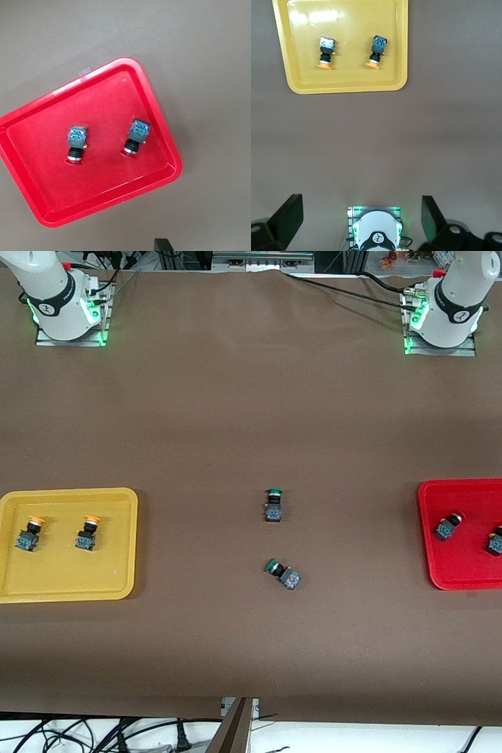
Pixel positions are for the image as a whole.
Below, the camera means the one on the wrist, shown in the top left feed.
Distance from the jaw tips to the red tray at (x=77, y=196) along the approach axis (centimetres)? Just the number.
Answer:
42.0
